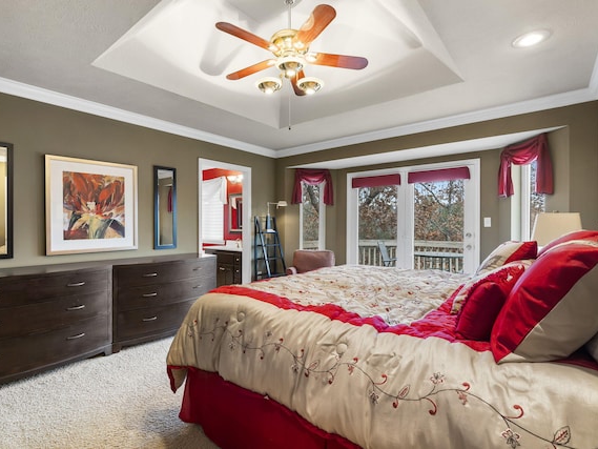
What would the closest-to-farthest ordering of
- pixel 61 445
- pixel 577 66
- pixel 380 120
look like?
pixel 61 445 < pixel 577 66 < pixel 380 120

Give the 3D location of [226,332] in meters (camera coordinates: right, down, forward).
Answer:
(-0.39, 0.58, 1.70)

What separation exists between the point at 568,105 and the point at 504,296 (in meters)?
2.92

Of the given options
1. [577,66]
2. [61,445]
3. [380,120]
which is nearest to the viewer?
[61,445]

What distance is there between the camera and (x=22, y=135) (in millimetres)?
2825

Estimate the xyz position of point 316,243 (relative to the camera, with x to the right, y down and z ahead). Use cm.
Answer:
(31, 33, 557)

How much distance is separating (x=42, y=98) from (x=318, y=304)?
3186mm

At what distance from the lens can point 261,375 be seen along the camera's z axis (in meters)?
1.47

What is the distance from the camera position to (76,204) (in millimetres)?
3148

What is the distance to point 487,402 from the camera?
95 cm

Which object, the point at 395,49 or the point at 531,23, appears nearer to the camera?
the point at 531,23

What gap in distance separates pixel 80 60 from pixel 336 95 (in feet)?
7.60

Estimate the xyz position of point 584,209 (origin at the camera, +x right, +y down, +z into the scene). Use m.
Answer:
(2.66, -0.14, 2.97)

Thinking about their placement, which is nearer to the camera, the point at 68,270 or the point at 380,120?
the point at 68,270

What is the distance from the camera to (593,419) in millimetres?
845

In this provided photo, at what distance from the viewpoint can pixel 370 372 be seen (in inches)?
46.2

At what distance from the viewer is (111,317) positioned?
2.99m

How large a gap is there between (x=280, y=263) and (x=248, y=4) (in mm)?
3925

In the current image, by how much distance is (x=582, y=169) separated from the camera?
9.76 ft

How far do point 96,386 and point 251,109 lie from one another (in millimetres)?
3025

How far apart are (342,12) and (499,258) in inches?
81.3

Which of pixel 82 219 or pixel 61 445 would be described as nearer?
pixel 61 445

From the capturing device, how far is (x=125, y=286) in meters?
3.06
